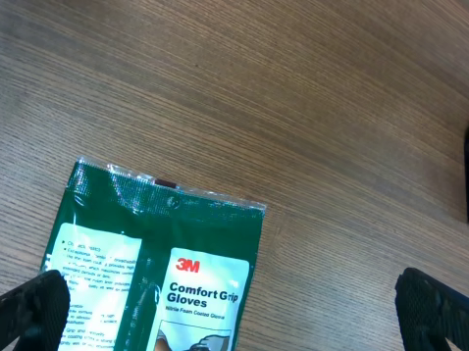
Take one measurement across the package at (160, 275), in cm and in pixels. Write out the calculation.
Real size ≈ 13.7 cm
Opposite edges: (47, 248), (247, 297)
Apparent size = √((247 − 47)² + (297 − 248)²) = 206 px
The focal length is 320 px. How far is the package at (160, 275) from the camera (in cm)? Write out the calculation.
Depth = focal length × real size ÷ apparent size = 320 × 13.7 ÷ 206 = 21.3 cm
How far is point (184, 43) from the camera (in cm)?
24.4
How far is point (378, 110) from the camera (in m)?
0.296
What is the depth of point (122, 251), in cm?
20.5
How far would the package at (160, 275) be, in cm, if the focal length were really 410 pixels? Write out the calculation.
Depth = focal length × real size ÷ apparent size = 410 × 13.7 ÷ 206 = 27.3 cm
